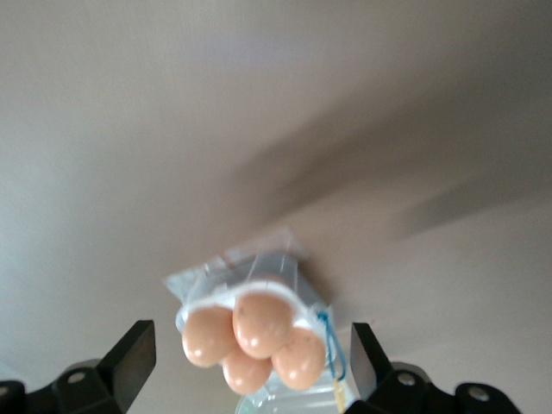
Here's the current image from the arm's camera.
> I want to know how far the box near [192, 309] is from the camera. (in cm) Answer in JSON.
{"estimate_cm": 24.3}
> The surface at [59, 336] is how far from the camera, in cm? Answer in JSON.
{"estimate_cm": 37.7}
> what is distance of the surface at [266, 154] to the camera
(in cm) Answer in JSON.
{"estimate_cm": 19.9}
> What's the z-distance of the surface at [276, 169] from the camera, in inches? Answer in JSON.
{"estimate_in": 8.0}
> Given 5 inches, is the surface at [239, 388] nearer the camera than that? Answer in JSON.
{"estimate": false}
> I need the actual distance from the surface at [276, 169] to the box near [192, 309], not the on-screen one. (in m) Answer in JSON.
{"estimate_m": 0.121}
